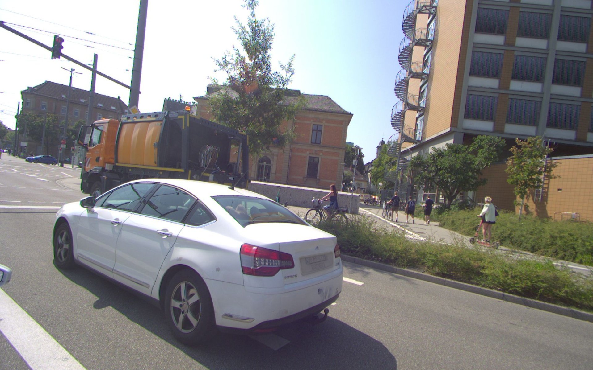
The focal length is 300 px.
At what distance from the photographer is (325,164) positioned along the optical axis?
1538 inches

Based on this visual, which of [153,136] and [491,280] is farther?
[153,136]

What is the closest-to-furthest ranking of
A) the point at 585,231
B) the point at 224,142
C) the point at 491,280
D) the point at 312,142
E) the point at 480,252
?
the point at 491,280 → the point at 480,252 → the point at 224,142 → the point at 585,231 → the point at 312,142

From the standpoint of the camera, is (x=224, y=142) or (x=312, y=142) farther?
(x=312, y=142)

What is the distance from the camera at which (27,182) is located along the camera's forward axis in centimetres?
1825

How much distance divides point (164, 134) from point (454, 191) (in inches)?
936

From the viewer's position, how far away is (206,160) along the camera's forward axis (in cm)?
793

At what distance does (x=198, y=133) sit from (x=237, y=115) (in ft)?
6.20

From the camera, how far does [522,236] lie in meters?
12.7

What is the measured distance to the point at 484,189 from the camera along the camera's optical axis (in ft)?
88.4

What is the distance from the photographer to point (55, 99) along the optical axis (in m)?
76.9

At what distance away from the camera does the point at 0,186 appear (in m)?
14.2

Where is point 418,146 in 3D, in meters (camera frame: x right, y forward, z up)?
(14.21, 35.99, 5.29)

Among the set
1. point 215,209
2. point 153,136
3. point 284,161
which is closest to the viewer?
point 215,209

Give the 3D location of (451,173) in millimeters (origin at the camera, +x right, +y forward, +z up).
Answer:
(11474, 22735, 1446)

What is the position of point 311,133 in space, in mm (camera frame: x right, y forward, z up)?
(1704, 39146, 7436)

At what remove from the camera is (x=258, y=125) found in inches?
436

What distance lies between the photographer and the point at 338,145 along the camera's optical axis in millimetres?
38937

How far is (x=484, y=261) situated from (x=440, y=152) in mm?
19990

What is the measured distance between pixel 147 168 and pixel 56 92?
9472 cm

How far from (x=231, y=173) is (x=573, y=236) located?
12.4 meters

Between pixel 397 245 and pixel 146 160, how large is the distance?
6869 millimetres
